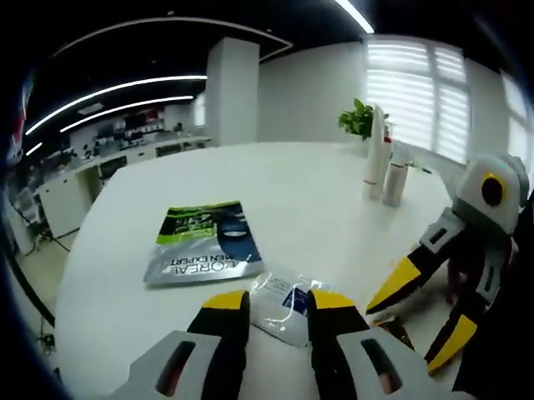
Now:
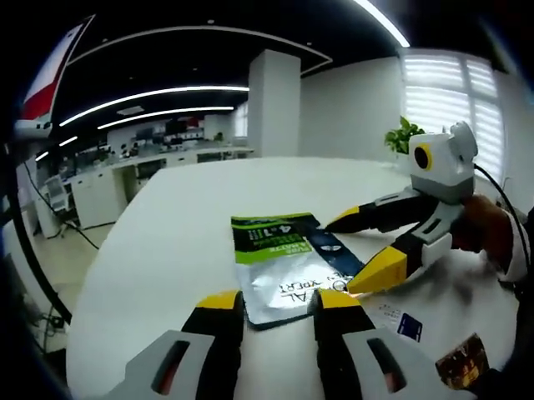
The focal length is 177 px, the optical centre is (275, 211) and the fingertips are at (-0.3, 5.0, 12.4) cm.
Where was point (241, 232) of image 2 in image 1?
[171, 220]
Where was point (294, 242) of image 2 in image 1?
[203, 228]
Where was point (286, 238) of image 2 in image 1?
[200, 225]
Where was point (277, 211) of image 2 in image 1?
[211, 199]
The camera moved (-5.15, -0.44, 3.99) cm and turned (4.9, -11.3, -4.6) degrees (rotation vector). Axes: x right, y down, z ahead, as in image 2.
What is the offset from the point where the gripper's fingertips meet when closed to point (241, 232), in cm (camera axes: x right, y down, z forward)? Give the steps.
In image 1: (171, 220)
Lens distortion: too large to triangulate
Depth ≈ 20.6 cm
Right of the camera = (x - centre x) * depth / focal length = (241 - 275) * 20.6 / 177 = -4.0 cm
Down from the camera = (y - centre y) * depth / focal length = (232 - 211) * 20.6 / 177 = 2.4 cm
Offset = (right, down, depth) - fingertips = (-4.0, 2.4, 20.6) - (-0.3, 5.0, 12.4) = (-3.7, -2.6, 8.2) cm
Between the fingers? no
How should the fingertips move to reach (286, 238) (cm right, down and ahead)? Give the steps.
In image 1: (200, 225)
Lens distortion: too large to triangulate
Depth ≈ 19.6 cm
Right of the camera = (x - centre x) * depth / focal length = (286 - 275) * 19.6 / 177 = 1.2 cm
Down from the camera = (y - centre y) * depth / focal length = (238 - 211) * 19.6 / 177 = 3.0 cm
Offset = (right, down, depth) - fingertips = (1.2, 3.0, 19.6) - (-0.3, 5.0, 12.4) = (1.5, -2.0, 7.2) cm
Between the fingers? no
